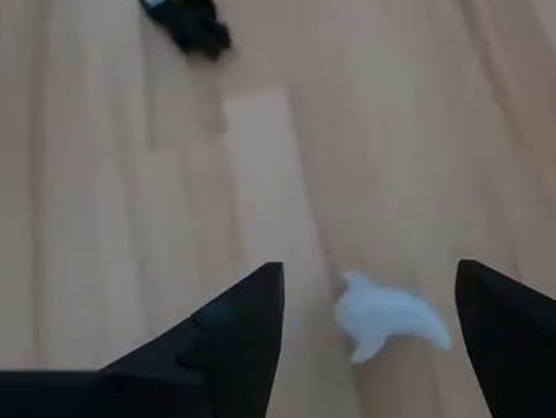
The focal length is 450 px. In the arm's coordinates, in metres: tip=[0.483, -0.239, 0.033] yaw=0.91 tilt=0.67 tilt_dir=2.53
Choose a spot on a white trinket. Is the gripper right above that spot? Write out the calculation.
White trinket: at (389, 321)
Spot straight below the gripper: (363, 290)
Offset right in the picture ≈ 0.007 m
Offset up in the picture ≈ -0.009 m
Picture right, in the arm's axes = (cos(yaw), sin(yaw)) = (cos(0.91), sin(0.91)) = (0.614, 0.790)
Picture up, in the arm's axes = (-sin(yaw), cos(yaw)) = (-0.790, 0.614)
Move = offset right · picture right + offset up · picture up = 0.007 · (0.614, 0.790) + (-0.009) · (-0.790, 0.614) = (0.011, 0.000) m
New position = tip + move = (0.483, -0.239) + (0.011, 0.000) = (0.494, -0.239) m
Length of the move = √(0.011² + 0.000²) = 0.011 m
Lined up (within 0.02 m)? 0.011 < 0.02, so yes
